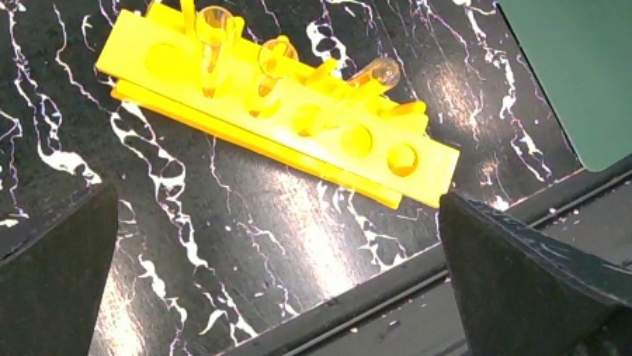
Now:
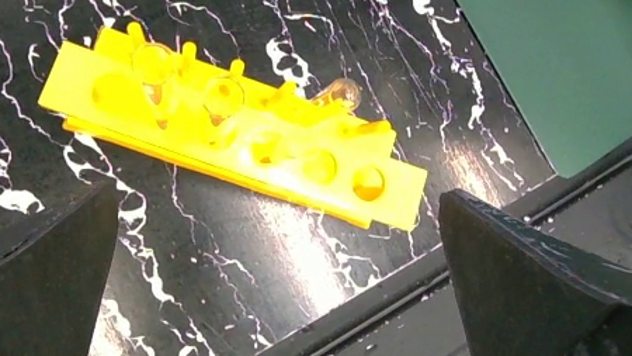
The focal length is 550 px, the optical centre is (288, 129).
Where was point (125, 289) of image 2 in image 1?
[162, 252]
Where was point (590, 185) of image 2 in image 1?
[618, 180]
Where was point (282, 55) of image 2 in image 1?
[322, 37]
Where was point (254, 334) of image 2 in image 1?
[282, 303]
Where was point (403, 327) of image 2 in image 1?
[426, 306]
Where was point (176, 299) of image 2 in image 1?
[209, 264]
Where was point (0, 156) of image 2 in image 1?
[52, 119]
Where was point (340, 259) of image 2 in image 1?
[368, 237]
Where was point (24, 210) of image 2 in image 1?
[71, 171]
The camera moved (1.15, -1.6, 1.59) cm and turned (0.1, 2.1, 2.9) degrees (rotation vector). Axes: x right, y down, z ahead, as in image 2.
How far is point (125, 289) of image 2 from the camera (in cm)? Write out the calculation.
Same point in image 1: (162, 252)
Lens distortion: small
Without the rotation = (162, 252) rotated by (-0.1, -2.1, -2.9) degrees = (147, 261)
Shift in y = 261 - 289 = -28 px
Pixels from centre = 261 - 129 = 132 px
Depth = (focal length * move down - pixels from centre * move ahead) / shift = (550 * (-1.6) - 132 * 1.59) / (-28) = (-880 - 209.88) / (-28) = -1089.88 / (-28) = 38.9 cm
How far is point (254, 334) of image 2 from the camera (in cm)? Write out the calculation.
Same point in image 1: (282, 303)
Lens distortion: small
Without the rotation = (282, 303) rotated by (-0.1, -2.1, -2.9) degrees = (271, 305)
Shift in y = 305 - 334 = -29 px
Pixels from centre = 305 - 129 = 176 px
Depth = (focal length * move down - pixels from centre * move ahead) / shift = (550 * (-1.6) - 176 * 1.59) / (-29) = (-880 - 279.84) / (-29) = -1159.84 / (-29) = 40.0 cm
